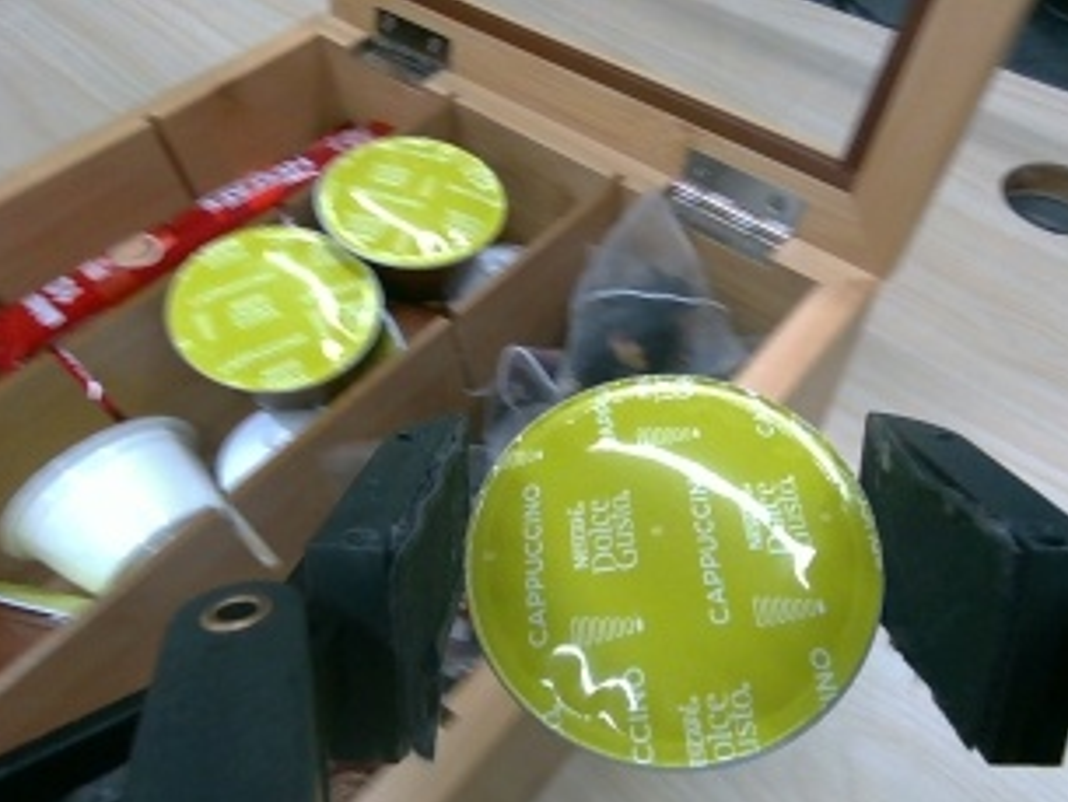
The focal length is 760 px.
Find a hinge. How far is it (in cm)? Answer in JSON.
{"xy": [737, 208], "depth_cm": 21.6}
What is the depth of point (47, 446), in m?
0.197
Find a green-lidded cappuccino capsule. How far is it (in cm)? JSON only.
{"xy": [674, 551], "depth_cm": 8.1}
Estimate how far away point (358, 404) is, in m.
0.180
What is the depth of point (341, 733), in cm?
7.3
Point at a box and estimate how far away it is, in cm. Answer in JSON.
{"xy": [586, 134], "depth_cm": 23.8}
